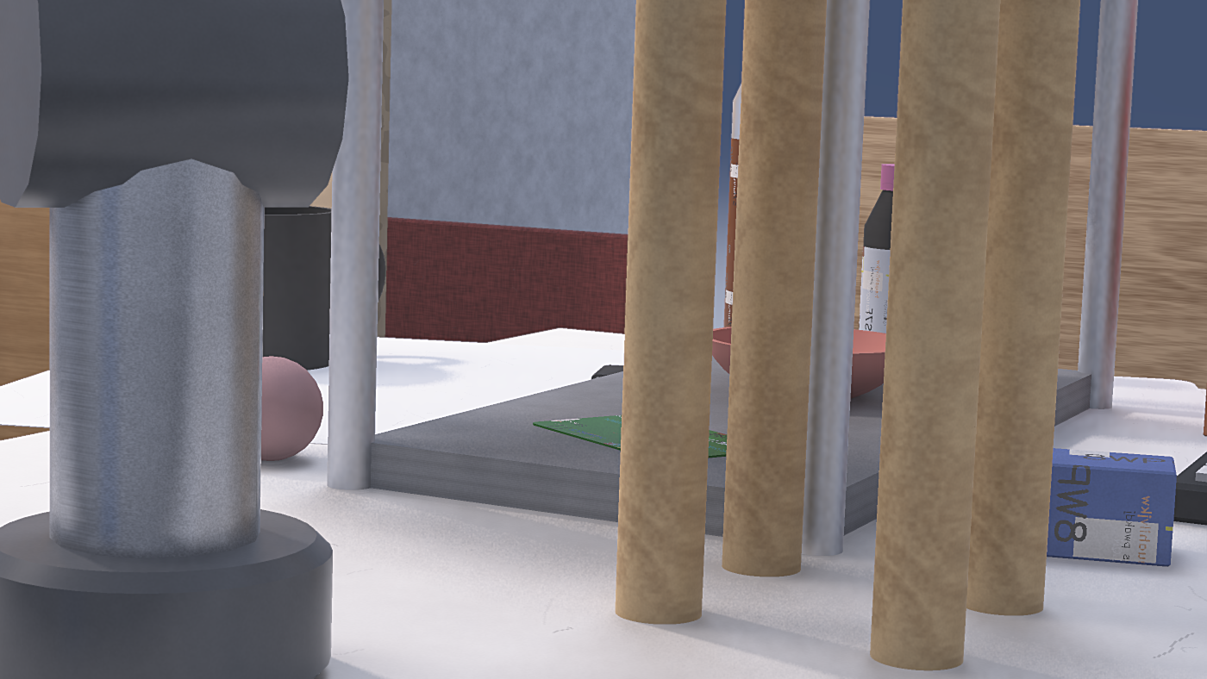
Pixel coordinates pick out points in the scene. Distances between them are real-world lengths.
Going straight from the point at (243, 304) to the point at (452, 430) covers 29 cm.
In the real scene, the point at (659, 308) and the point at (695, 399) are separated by 3 cm, point to point.
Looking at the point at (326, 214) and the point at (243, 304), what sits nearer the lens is the point at (243, 304).
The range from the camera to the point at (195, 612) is 49 cm.
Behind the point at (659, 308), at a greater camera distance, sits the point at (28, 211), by 228 cm.
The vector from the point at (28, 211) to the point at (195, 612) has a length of 248 cm.
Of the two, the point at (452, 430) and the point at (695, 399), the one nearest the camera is the point at (695, 399).
